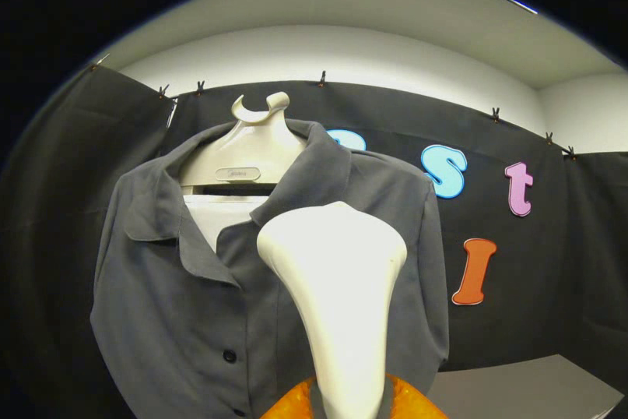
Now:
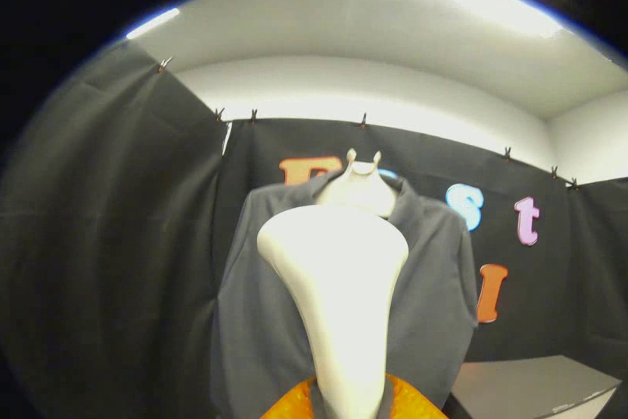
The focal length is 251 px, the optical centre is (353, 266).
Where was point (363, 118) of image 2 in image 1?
[322, 76]
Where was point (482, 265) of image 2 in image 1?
[465, 239]
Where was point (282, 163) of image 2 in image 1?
hidden
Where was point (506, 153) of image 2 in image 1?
[494, 113]
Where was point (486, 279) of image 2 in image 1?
[471, 256]
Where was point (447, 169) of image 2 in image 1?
[422, 128]
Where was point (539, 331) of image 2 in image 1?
[532, 315]
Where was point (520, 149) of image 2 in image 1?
[510, 112]
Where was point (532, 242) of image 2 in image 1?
[525, 213]
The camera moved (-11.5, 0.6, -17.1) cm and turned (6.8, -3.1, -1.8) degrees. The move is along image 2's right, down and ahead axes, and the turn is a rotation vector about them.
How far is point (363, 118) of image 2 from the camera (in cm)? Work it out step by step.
Same point in image 1: (322, 76)
Lens distortion: too large to triangulate
Depth: about 106.2 cm
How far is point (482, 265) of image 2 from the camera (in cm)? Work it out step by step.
Same point in image 1: (465, 239)
Lens distortion: too large to triangulate
Depth: about 108.0 cm
